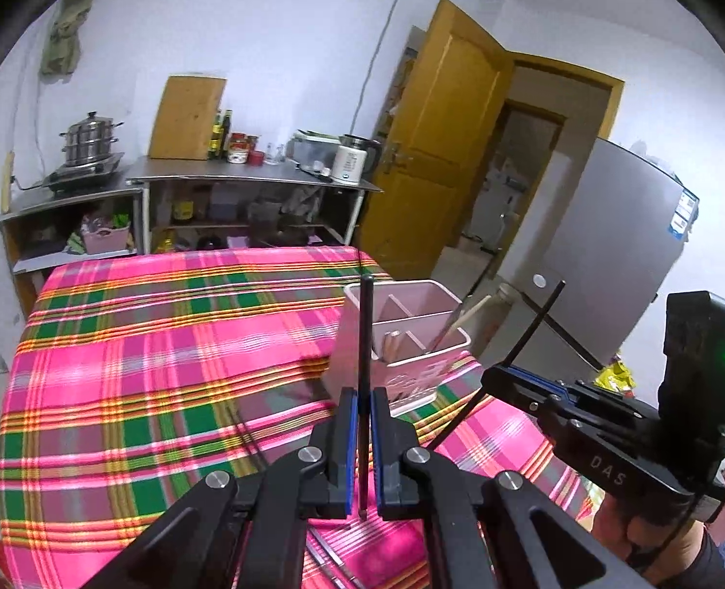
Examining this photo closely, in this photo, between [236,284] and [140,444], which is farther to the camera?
[236,284]

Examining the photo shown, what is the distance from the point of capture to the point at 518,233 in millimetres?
2828

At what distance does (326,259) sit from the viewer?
0.691 meters

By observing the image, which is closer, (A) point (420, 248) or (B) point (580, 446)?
(B) point (580, 446)

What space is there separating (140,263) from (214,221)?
105.1cm

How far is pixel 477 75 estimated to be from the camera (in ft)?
4.533

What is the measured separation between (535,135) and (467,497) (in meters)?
3.814

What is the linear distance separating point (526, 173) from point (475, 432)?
3815mm

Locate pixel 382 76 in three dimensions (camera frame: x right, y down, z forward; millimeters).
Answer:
(119, -1379, 1506)

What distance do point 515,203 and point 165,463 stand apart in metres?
4.409

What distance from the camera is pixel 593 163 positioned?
806 mm

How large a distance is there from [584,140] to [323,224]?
2.565 meters

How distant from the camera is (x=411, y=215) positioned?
1842mm

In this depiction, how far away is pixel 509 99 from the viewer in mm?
2549

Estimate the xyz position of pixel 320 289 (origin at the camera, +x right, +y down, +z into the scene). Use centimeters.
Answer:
(-8.0, -1.0, 56.5)

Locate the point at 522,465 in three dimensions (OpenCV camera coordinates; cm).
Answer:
(23.1, 24.1, 33.2)

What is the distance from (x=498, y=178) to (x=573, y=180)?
133.4cm

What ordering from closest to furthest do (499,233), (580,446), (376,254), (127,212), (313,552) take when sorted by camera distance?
(580,446)
(313,552)
(127,212)
(376,254)
(499,233)

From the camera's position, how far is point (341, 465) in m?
0.074

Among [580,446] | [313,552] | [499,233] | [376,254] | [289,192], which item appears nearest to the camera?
[580,446]

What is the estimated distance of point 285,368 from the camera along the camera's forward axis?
375 mm

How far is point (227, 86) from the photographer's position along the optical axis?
1.134 m
